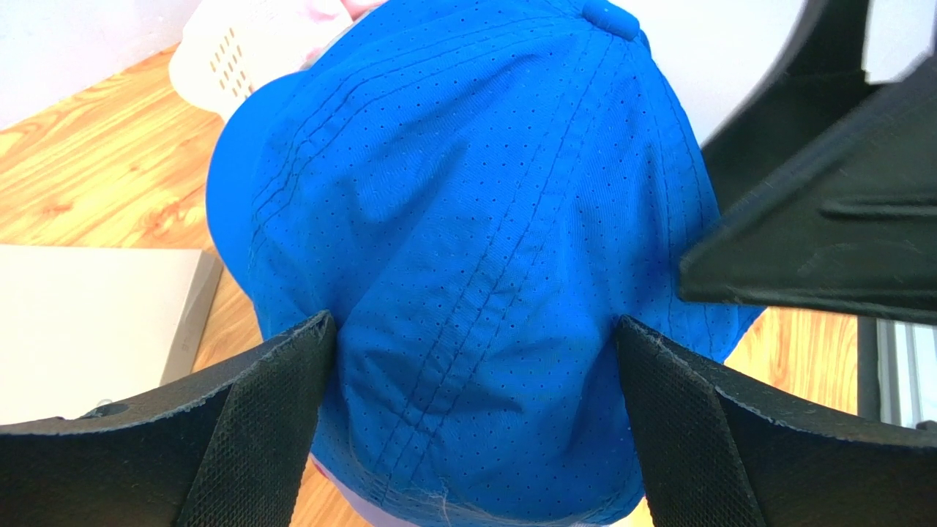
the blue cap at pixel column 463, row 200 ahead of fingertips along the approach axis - 1 centimetre.
